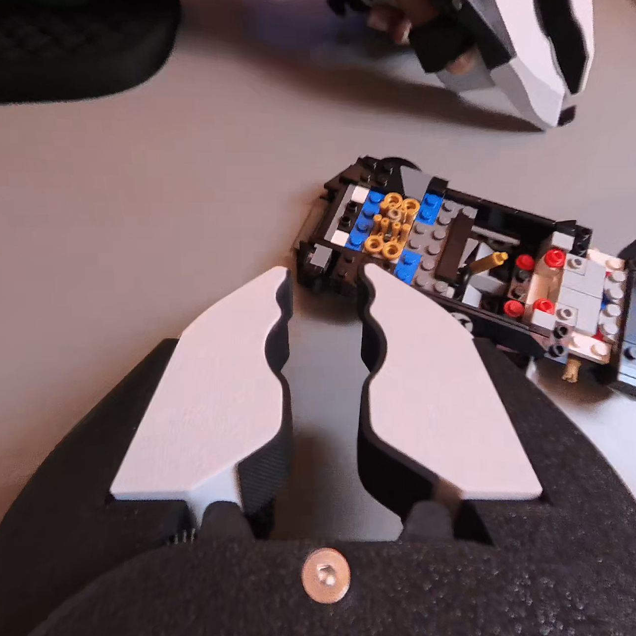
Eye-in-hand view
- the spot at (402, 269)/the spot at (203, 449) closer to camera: the spot at (203, 449)
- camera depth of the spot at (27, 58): 23.2 cm
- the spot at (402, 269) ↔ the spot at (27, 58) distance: 25.5 cm
